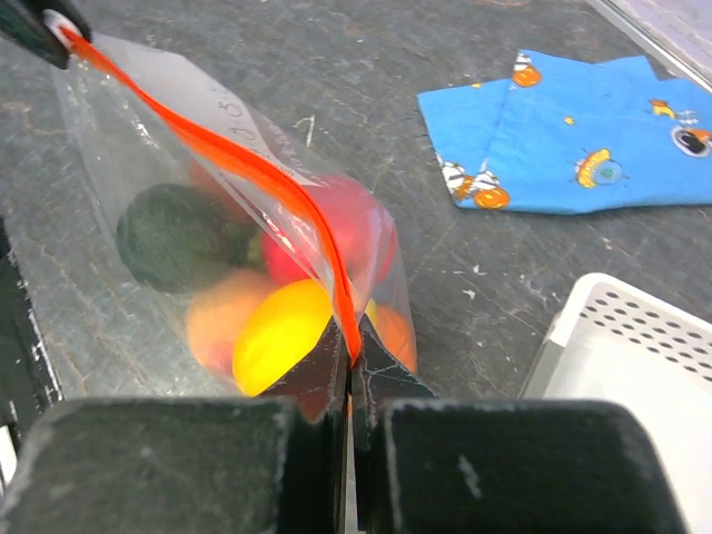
Is the spot at (552,22) nearer than 100 cm to the camera or not?
Answer: yes
Is the spot at (629,379) nearer than 20 cm to the camera or not?
Answer: no
Is the spot at (706,296) nearer than 18 cm to the camera or not?
Answer: no
Is the spot at (423,66) nearer than 100 cm to the camera or not?
Answer: yes
Is the spot at (484,325) nearer than 20 cm to the camera or not?
Answer: no
Is the spot at (417,486) nearer than 2 cm to the camera or not?
Answer: no
How far is the spot at (619,97) from me, looking through this camera?
Answer: The spot at (619,97) sits 45.7 cm from the camera.
